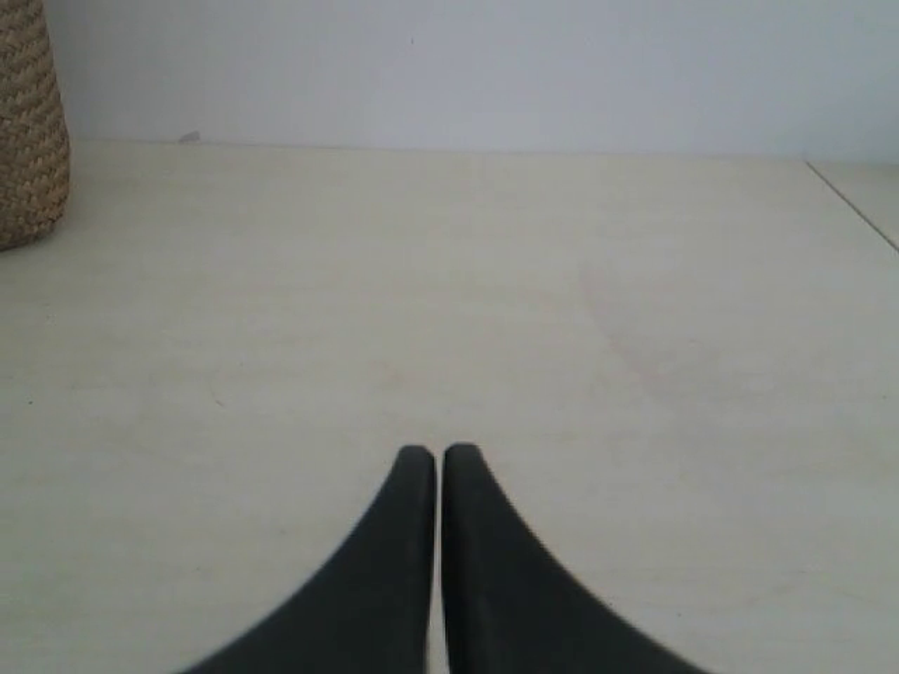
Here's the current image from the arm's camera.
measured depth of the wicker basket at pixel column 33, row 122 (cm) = 44.4
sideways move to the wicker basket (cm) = 25.8 left
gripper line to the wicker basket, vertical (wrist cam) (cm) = 2.7 up
